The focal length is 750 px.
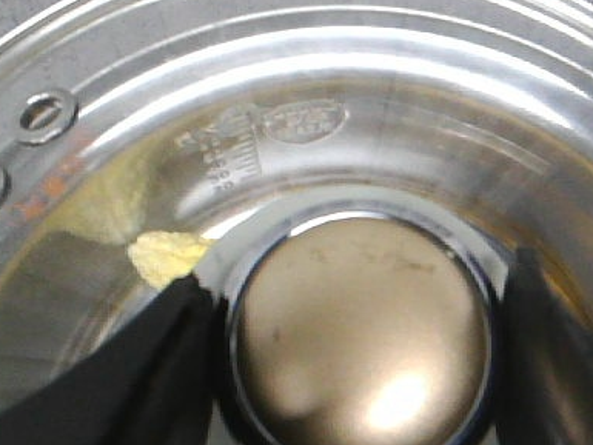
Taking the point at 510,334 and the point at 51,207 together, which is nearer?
the point at 510,334

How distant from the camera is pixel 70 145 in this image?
0.188 m

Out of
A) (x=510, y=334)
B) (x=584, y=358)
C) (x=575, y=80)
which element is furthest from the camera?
(x=575, y=80)

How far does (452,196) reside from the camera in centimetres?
20.4

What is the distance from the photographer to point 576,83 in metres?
0.179

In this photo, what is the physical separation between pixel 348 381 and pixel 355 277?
1.5cm

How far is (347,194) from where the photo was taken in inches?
4.90

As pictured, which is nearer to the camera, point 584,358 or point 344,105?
point 584,358

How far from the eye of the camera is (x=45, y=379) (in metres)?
0.200

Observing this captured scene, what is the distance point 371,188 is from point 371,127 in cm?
7.7

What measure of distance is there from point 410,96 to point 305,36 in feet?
0.102

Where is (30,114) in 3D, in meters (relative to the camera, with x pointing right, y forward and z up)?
(-0.062, 0.185, 0.026)

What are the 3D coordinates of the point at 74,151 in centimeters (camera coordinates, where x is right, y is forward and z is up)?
(-5.3, 18.8, 1.7)

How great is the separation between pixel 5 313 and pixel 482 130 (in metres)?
0.125

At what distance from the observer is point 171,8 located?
0.187m

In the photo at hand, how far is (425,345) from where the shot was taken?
11.0 cm

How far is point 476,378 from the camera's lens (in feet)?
0.360

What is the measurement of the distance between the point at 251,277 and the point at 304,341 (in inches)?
0.50

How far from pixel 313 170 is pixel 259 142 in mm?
17

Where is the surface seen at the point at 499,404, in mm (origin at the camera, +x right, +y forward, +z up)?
(31, 114, -27)

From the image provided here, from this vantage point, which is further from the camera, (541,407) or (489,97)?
(489,97)

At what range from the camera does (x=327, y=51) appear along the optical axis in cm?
19.0

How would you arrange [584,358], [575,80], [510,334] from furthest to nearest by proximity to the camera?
[575,80] > [510,334] > [584,358]
